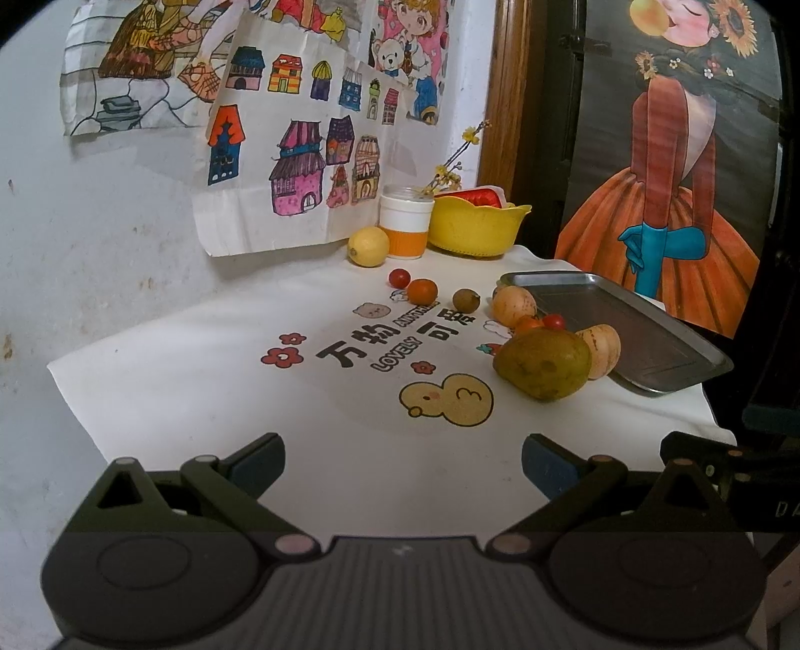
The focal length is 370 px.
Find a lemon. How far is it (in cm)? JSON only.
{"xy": [368, 247], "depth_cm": 47.2}
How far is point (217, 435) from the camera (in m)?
0.183
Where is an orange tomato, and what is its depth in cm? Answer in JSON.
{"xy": [423, 292], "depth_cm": 38.3}
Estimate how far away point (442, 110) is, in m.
0.618
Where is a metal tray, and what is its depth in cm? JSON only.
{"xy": [665, 357], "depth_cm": 34.0}
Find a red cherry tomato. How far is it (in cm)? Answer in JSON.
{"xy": [398, 278], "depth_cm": 42.5}
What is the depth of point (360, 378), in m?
0.254
